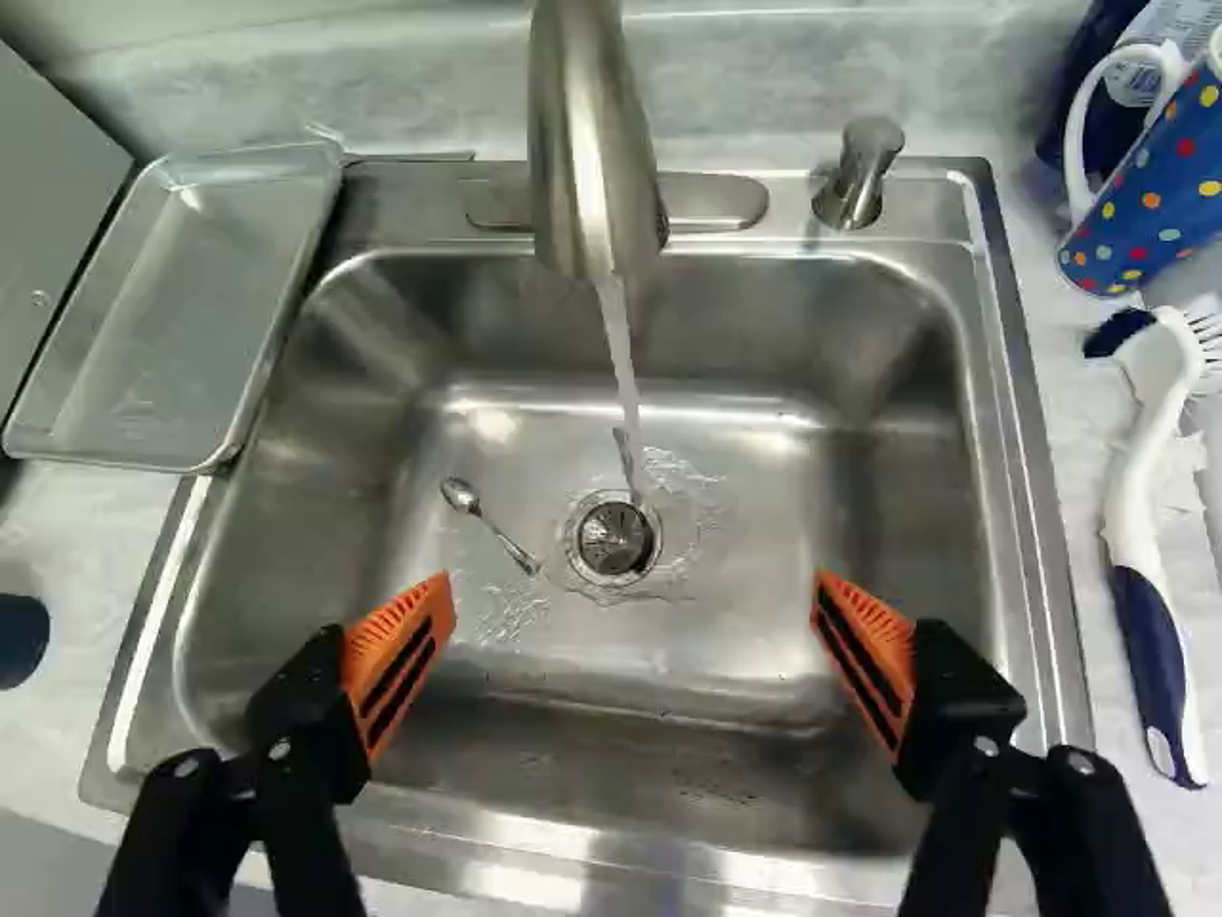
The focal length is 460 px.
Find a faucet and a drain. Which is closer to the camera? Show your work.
Faucet: pixel (596, 195), depth ≈ 15.8 cm
Drain: pixel (613, 539), depth ≈ 53.1 cm
Compare the depths: 15.8 < 53.1
Answer: faucet
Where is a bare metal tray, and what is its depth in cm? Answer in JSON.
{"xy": [149, 371], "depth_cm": 38.9}
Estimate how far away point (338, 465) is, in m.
0.445
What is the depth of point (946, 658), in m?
0.119
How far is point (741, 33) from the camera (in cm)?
33.4
